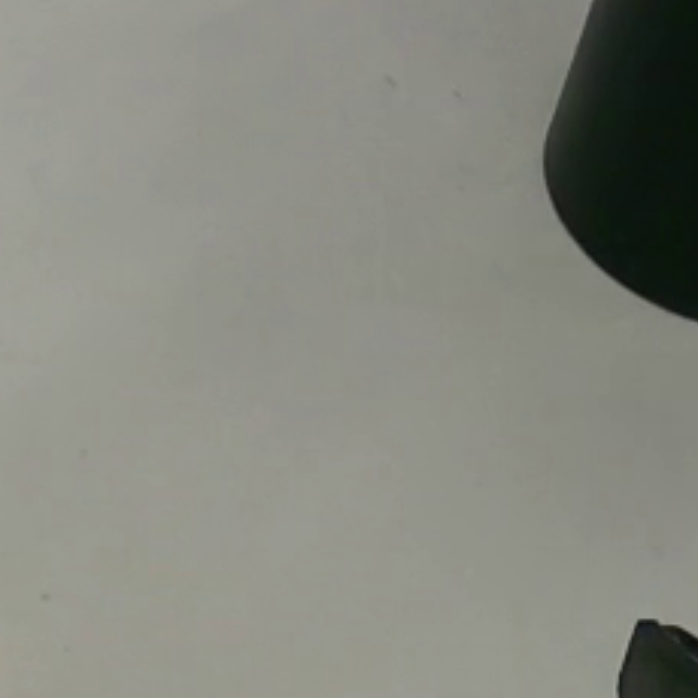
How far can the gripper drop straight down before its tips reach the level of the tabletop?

The drop is 27.3 cm.

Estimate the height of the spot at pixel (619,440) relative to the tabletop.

Its height is 0.0 cm.

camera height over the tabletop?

It's 41.0 cm up.

